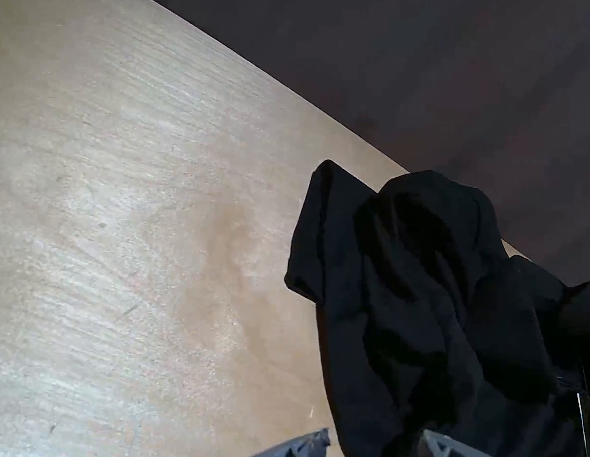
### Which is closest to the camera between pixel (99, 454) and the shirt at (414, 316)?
pixel (99, 454)

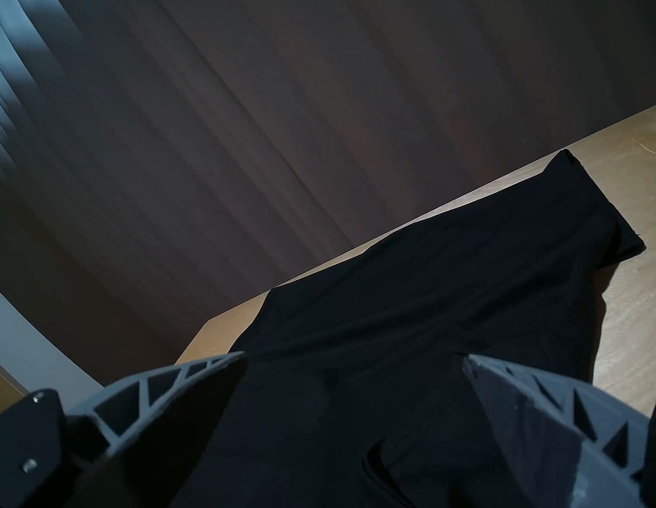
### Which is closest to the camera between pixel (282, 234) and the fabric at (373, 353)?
fabric at (373, 353)

